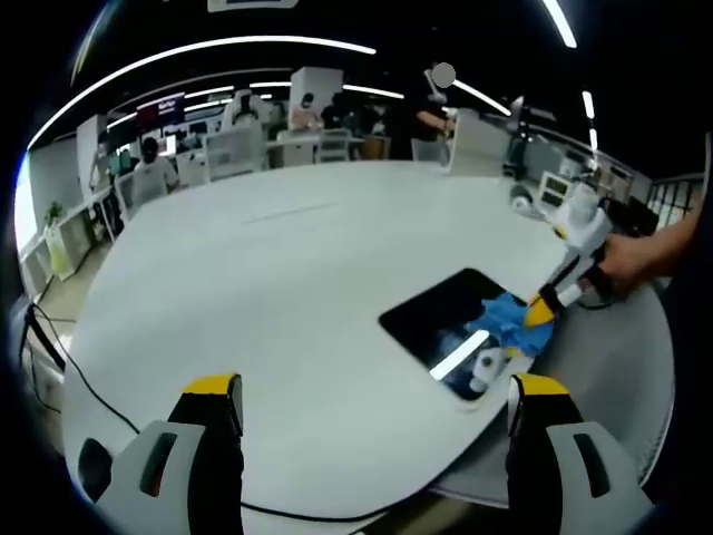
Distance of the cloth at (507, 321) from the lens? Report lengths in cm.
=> Around 27 centimetres.
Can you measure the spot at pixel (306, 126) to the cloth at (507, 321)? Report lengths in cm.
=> Looks like 369 centimetres.
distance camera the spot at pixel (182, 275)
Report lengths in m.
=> 0.34 metres from the camera.
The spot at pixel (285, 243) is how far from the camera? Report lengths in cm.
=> The spot at pixel (285, 243) sits about 45 centimetres away.
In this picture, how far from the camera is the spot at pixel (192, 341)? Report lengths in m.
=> It's about 0.24 metres away.
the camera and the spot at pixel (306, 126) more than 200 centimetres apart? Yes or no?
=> Yes
